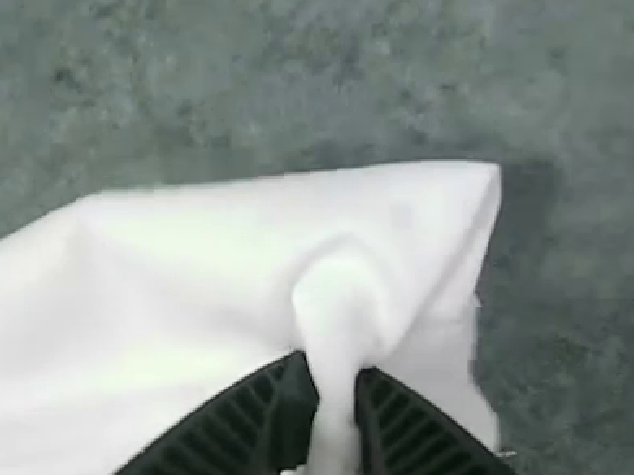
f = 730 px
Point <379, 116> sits 7.2 in from the camera.
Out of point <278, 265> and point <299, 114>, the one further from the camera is point <299, 114>.
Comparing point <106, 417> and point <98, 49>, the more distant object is point <98, 49>.
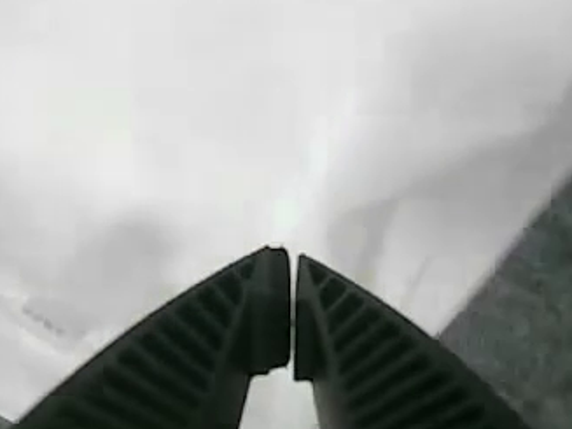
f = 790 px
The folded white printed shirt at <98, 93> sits 6.4 in from the camera.
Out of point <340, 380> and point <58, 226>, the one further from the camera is point <58, 226>.
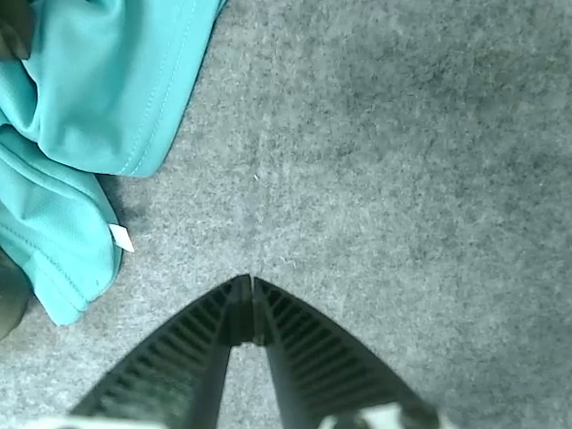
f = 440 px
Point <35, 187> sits 7.7 in from the camera.
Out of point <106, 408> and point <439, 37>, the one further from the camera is point <439, 37>.
